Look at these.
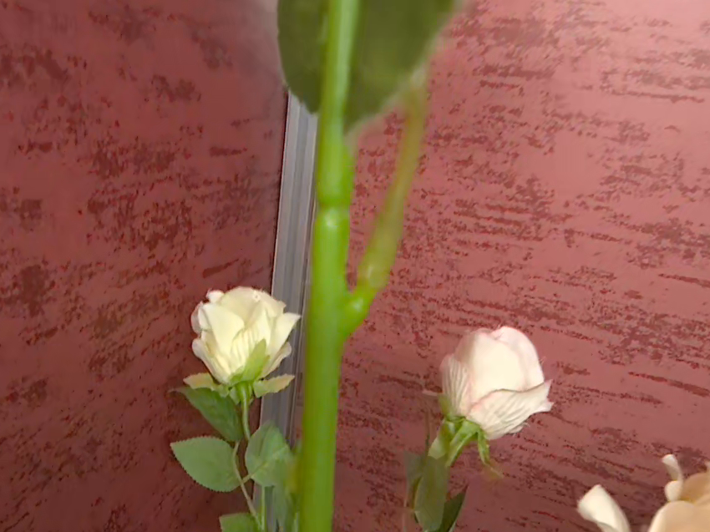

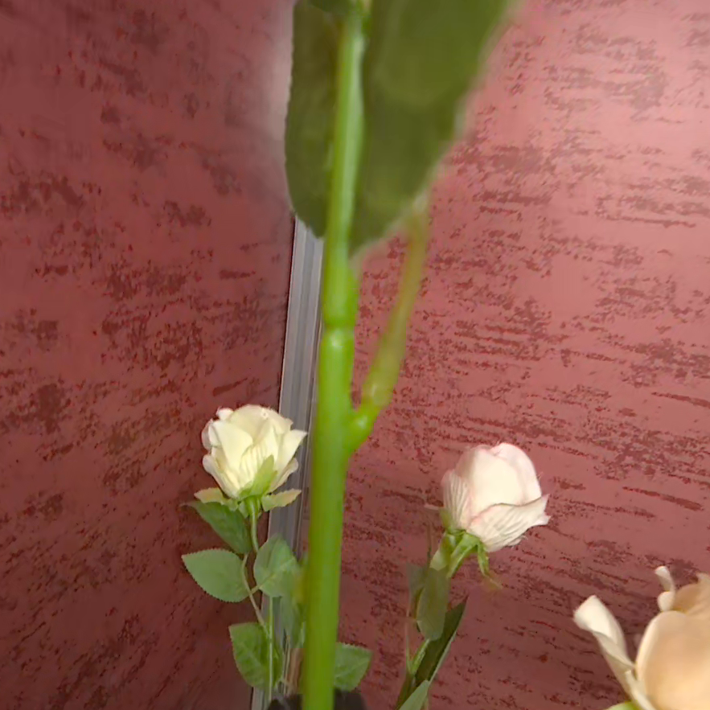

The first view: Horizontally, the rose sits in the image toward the right.
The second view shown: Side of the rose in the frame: right.
